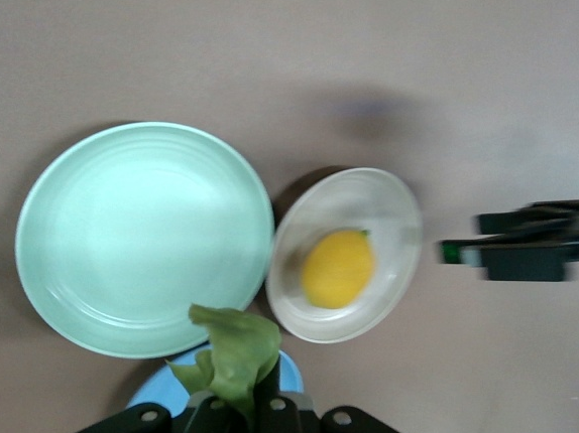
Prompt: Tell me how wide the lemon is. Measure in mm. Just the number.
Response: 75

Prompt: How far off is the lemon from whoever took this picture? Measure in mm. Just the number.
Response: 370

